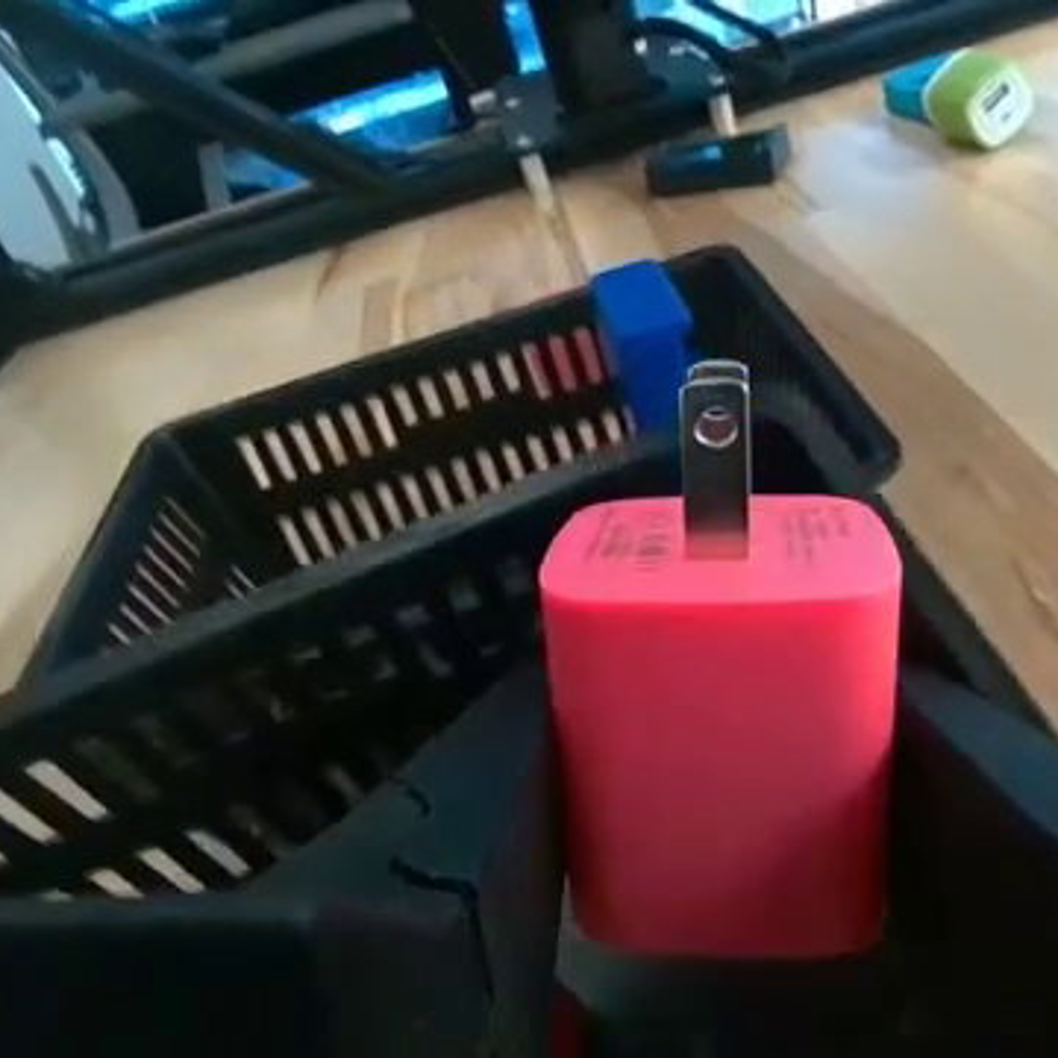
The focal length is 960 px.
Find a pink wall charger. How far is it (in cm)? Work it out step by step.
Position in the image: (718, 721)
Edges: (705, 956), (730, 363)
Size in pixels = √((730 − 705)² + (956 − 363)²) = 594 px
True size ≈ 5.4 cm
Depth = focal length × true size ÷ size in pixels = 960 × 5.4 ÷ 594 = 8.7 cm
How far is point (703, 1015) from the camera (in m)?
0.138
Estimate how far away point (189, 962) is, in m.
0.035
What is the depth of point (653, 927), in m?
0.087
